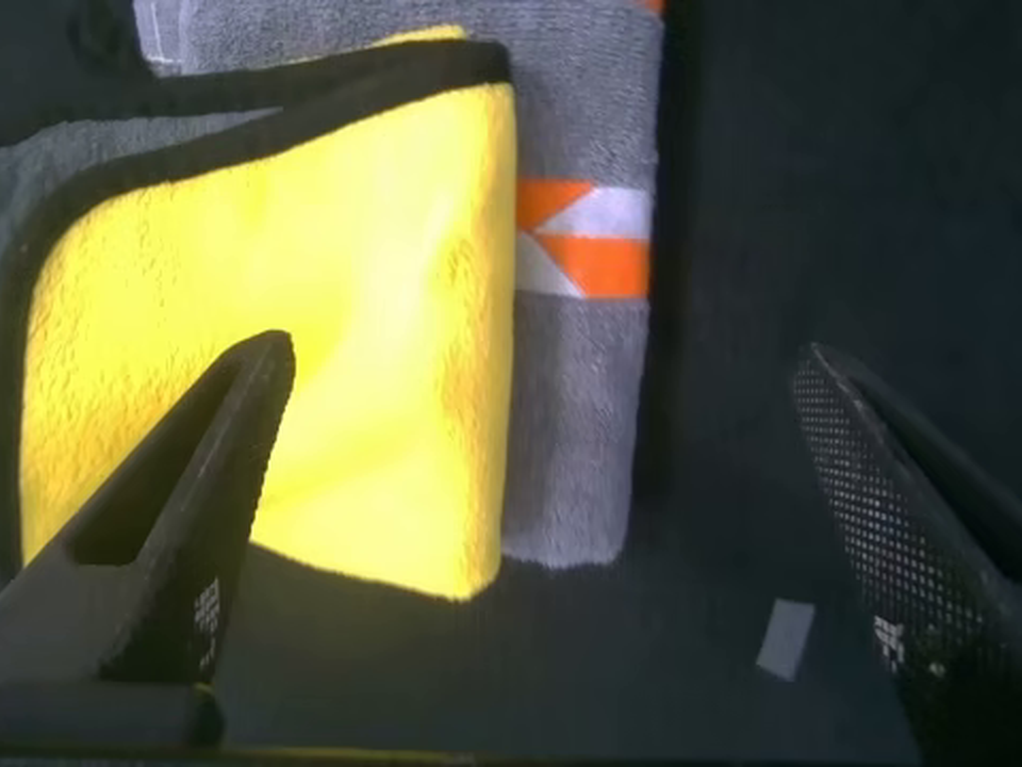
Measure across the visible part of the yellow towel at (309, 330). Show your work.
True size ≈ 12.4 cm
Endpoints: (31, 314), (509, 342)
Apparent size = √((509 - 31)² + (342 - 314)²) = 479 px
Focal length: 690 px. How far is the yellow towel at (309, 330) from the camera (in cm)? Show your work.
Depth = focal length × true size / apparent size = 690 × 12.4 / 479 = 17.9 cm
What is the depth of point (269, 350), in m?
0.115
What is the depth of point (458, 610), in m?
0.273
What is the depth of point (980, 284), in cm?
21.0
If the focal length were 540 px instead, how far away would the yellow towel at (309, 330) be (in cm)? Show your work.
Depth = focal length × true size / apparent size = 540 × 12.4 / 479 = 14.0 cm
